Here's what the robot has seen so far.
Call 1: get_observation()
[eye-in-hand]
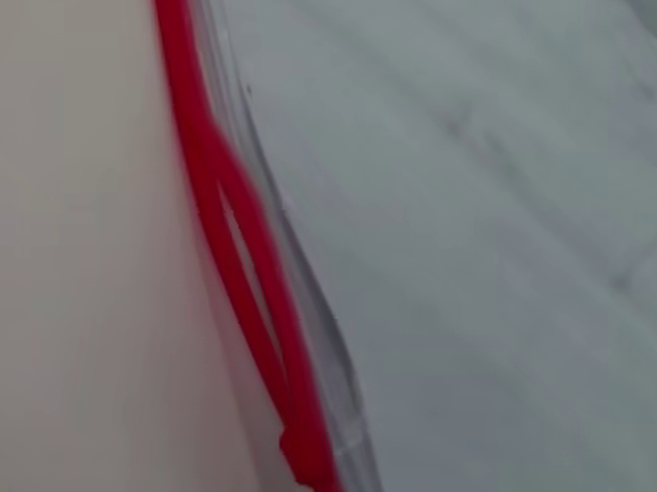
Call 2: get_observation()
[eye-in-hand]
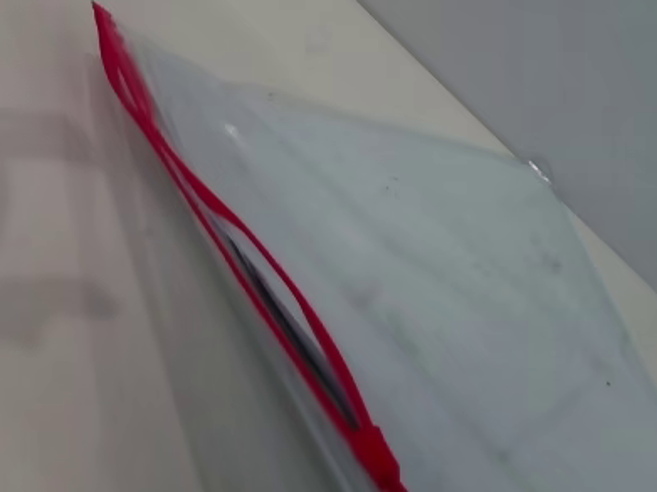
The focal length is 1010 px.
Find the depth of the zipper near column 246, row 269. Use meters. 0.366 metres
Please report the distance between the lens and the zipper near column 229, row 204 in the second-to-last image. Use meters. 0.272 metres
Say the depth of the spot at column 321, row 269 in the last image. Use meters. 0.384 metres
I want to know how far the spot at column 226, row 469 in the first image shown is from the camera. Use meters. 0.226 metres
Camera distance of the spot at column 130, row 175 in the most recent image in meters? 0.372 metres
